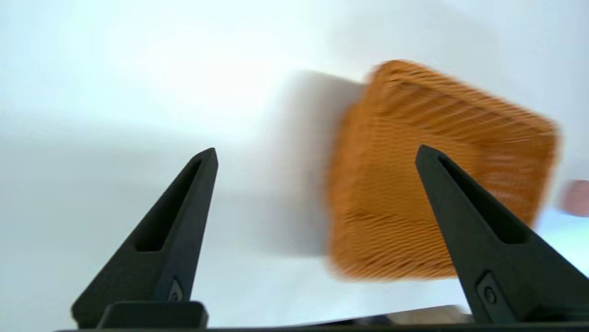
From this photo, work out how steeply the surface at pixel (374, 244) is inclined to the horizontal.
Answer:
69 deg
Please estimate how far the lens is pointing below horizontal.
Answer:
66 deg
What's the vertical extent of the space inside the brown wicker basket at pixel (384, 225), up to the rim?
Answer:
8.1 cm
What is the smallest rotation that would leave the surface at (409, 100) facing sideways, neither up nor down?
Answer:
15 deg
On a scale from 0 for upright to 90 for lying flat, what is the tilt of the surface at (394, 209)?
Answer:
81 deg
